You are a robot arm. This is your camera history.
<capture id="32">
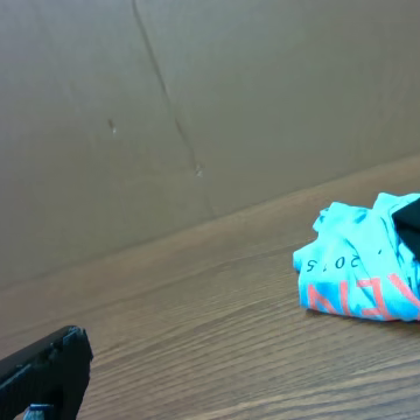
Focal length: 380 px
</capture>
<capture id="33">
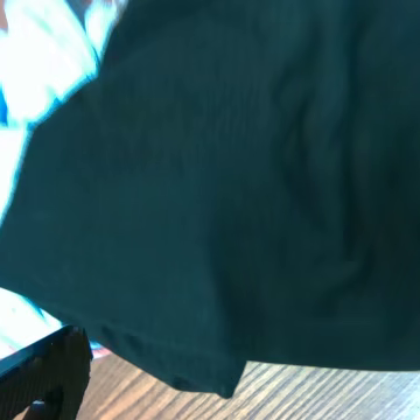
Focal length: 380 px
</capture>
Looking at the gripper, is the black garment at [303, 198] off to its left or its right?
right

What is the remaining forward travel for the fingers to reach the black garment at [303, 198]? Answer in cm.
around 8.2cm

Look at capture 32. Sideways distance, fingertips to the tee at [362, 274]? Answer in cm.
8.4cm right

